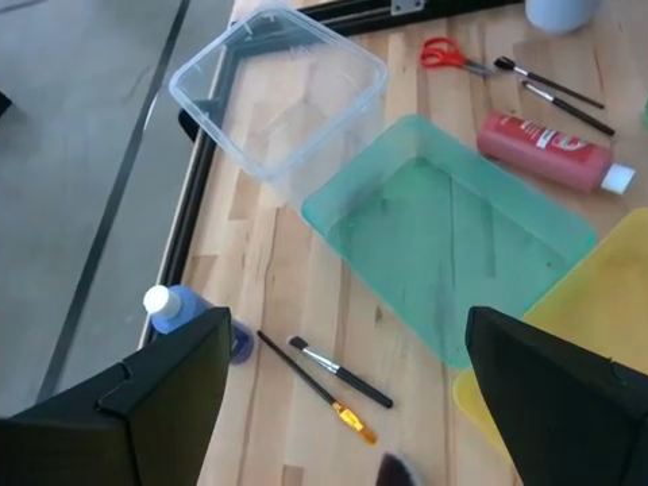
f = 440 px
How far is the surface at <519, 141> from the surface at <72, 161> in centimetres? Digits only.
237.4

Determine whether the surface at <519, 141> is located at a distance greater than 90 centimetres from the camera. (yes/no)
no

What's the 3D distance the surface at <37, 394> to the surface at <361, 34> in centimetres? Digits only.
177.4

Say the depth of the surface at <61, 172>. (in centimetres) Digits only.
225.7

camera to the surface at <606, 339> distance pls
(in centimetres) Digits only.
42.1

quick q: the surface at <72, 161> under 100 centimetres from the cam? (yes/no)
no

